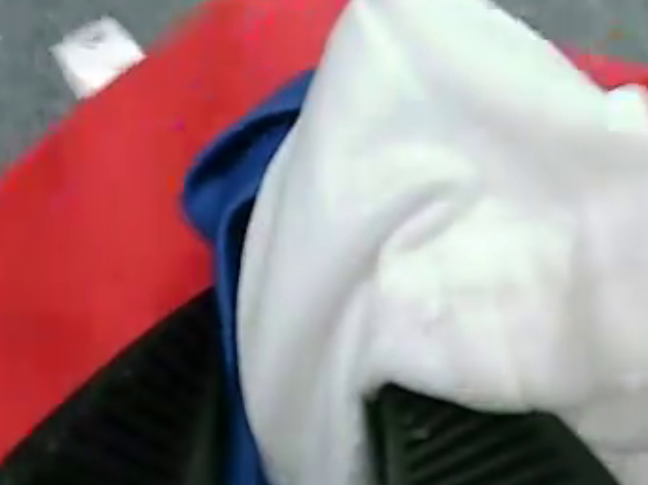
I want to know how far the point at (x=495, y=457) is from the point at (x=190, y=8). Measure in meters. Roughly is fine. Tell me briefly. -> About 0.23 m, straight-line.
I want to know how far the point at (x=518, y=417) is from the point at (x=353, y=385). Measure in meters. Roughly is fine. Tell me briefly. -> About 0.02 m, straight-line.
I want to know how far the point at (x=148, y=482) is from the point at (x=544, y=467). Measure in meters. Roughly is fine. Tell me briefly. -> About 0.04 m, straight-line.
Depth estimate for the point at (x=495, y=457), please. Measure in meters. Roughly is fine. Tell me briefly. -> Looks like 0.10 m.
